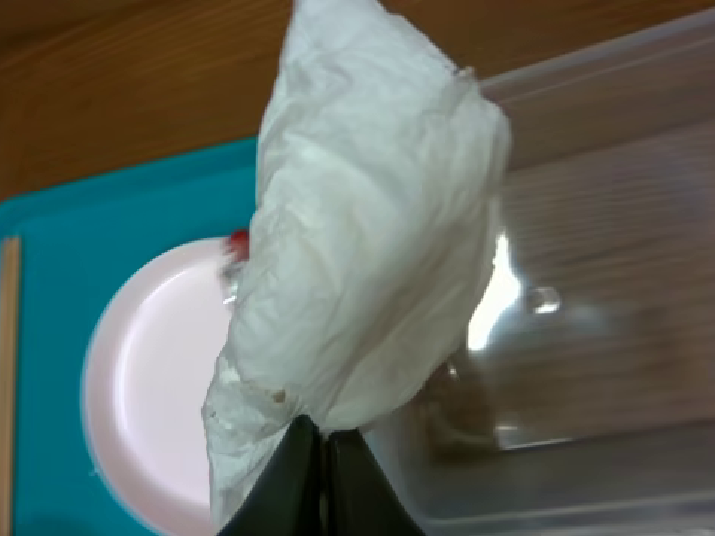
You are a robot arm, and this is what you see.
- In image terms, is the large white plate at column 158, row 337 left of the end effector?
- Yes.
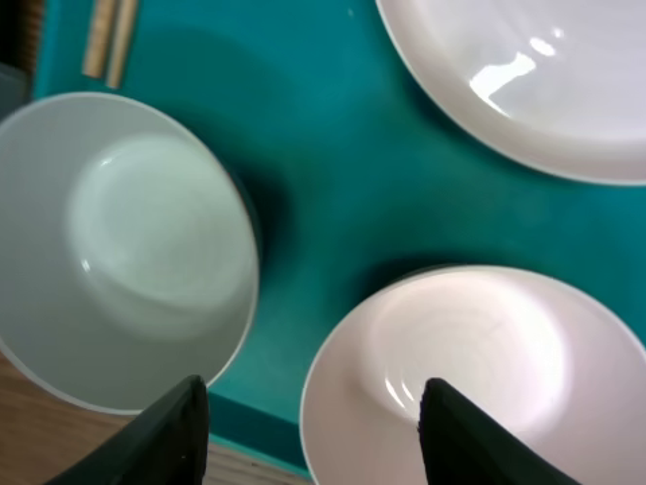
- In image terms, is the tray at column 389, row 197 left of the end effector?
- No.
